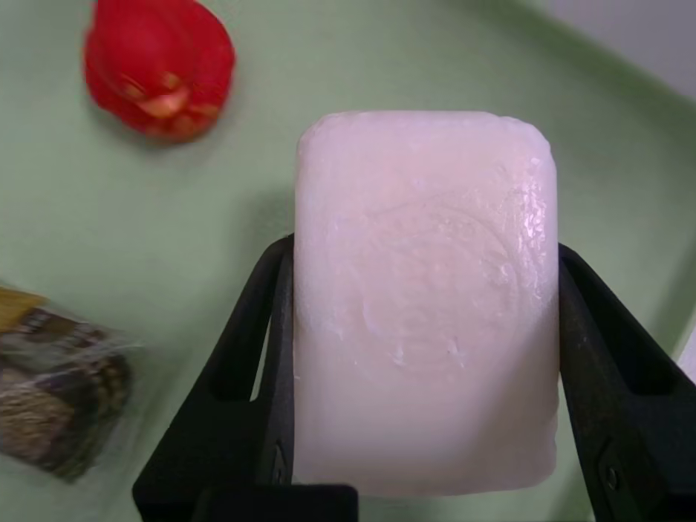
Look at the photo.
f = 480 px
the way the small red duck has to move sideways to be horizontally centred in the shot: right.
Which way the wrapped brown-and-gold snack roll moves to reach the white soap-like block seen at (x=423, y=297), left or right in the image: right.
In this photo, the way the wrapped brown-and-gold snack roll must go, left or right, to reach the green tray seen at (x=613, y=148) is right.
